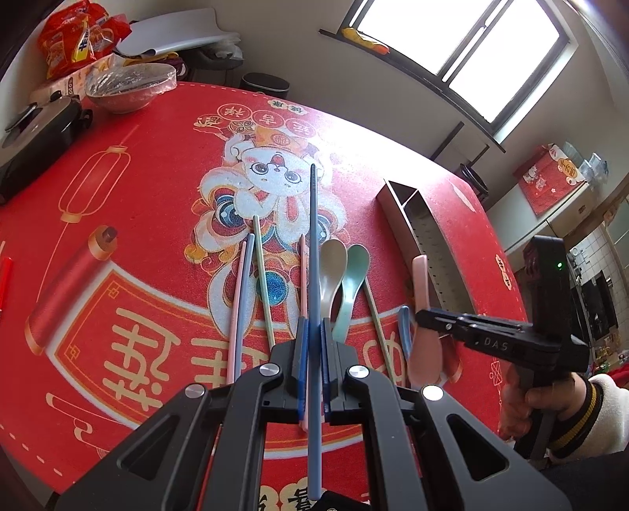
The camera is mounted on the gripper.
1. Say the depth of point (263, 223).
Maybe 0.294 meters.
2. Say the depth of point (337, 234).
Maybe 0.333 meters.
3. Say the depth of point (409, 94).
Maybe 1.055 meters.
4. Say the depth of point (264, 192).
Maybe 0.322 meters.
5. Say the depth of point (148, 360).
Maybe 0.167 meters.
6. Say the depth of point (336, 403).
Maybe 0.068 meters.
